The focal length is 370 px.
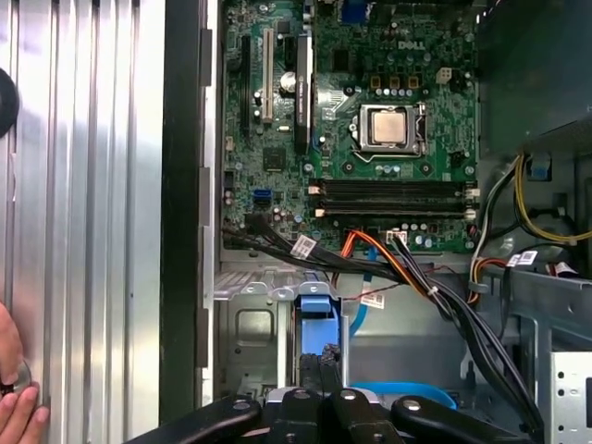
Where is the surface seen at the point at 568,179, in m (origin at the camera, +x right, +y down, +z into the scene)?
(0.277, -0.048, 0.366)

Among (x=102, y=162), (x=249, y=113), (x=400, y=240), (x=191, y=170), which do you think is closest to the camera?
(x=191, y=170)

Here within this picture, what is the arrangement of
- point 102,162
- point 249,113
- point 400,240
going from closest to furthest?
point 400,240
point 249,113
point 102,162

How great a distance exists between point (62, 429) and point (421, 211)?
1.352ft

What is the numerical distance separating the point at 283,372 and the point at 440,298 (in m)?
0.15

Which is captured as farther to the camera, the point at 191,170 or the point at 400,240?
the point at 400,240

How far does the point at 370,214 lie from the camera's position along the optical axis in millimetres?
337

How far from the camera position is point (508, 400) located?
0.797 ft

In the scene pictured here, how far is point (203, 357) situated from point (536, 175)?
0.36 meters

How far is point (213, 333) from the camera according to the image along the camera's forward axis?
0.652ft

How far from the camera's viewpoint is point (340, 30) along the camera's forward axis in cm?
35.3

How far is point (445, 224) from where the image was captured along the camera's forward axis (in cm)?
35.3

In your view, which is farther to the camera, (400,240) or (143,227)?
(143,227)

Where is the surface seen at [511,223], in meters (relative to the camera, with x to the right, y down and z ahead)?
(0.215, -0.004, 0.362)

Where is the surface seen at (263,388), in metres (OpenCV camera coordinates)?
(-0.031, 0.155, 0.353)

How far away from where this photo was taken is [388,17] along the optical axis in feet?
1.15

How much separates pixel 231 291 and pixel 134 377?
8.79 inches

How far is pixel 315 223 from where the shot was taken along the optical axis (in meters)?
0.35

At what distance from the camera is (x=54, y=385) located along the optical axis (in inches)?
14.25

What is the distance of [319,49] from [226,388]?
0.34m

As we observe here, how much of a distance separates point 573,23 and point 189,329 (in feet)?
1.03

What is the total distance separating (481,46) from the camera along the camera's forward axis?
0.36 metres
